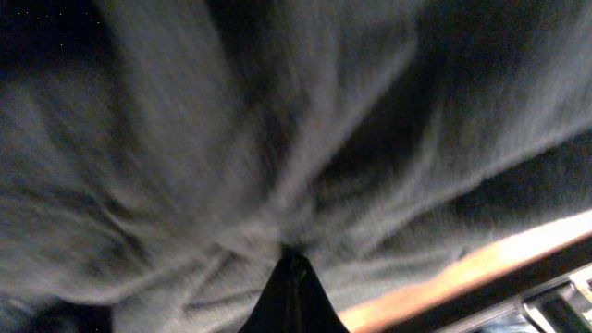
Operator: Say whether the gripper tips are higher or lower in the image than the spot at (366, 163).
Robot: lower
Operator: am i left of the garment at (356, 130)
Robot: yes
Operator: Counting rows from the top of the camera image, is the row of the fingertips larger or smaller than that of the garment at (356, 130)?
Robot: larger
